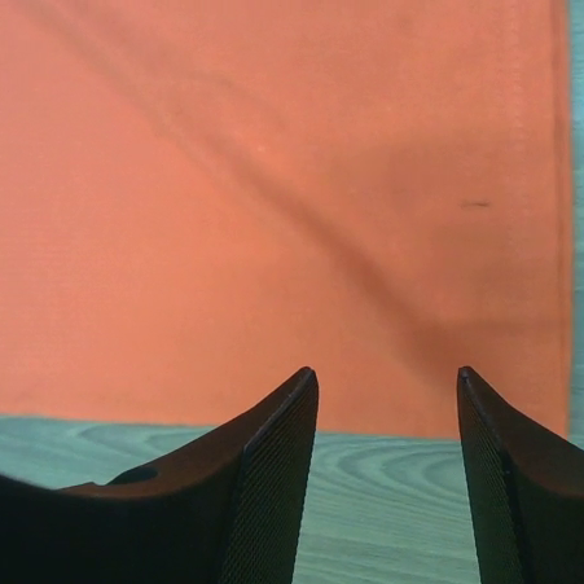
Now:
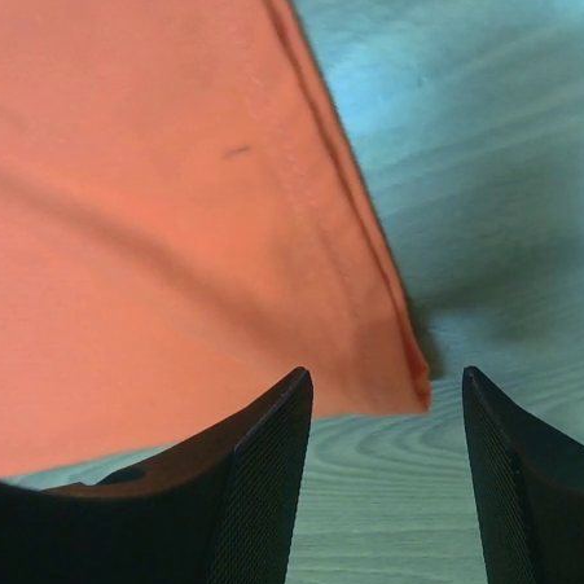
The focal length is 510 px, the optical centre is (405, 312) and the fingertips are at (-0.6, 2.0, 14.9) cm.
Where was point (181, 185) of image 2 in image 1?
[411, 216]
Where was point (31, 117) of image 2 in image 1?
[294, 122]
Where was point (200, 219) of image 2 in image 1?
[415, 247]
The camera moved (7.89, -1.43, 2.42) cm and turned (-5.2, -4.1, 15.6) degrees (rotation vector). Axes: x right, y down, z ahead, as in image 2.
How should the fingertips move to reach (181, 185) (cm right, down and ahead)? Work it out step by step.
In image 1: (411, 216)
Lens distortion: small
With the camera's turn undone = (411, 216) rotated by (5.2, 4.1, -15.6) degrees = (415, 164)
Shift in x = 415 - 181 = 234 px
Pixels from centre = 415 - 405 = 10 px
Depth = (focal length * move right - pixels from centre * move ahead) / shift = (510 * 7.89 - 10 * 2.42) / 234 = (4023.9 - 24.2) / 234 = 3999.7 / 234 = 17.1 cm
Right of the camera = (x - centre x) * depth / focal length = (181 - 405) * 17.1 / 510 = -7.5 cm
Down from the camera = (y - centre y) * depth / focal length = (185 - 312) * 17.1 / 510 = -4.3 cm
From the fingertips = (right, down, depth) - fingertips = (-7.5, -4.3, 17.1) - (-0.6, 2.0, 14.9) = (-6.9, -6.3, 2.2) cm
Between the fingers? no
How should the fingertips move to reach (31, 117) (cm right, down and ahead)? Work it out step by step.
In image 1: (294, 122)
Lens distortion: small
With the camera's turn undone = (294, 122) rotated by (5.2, 4.1, -15.6) degrees = (274, 105)
Shift in x = 274 - 31 = 243 px
Pixels from centre = 274 - 405 = -131 px
Depth = (focal length * move right - pixels from centre * move ahead) / shift = (510 * 7.89 - (-131) * 2.42) / 243 = (4023.9 - (-317.02)) / 243 = 4340.92 / 243 = 17.9 cm
Right of the camera ~ -13.3 cm
Down from the camera ~ -7.0 cm
From the fingertips = (right, down, depth) - fingertips = (-13.3, -7.0, 17.9) - (-0.6, 2.0, 14.9) = (-12.7, -9.0, 3.0) cm
Between the fingers? no
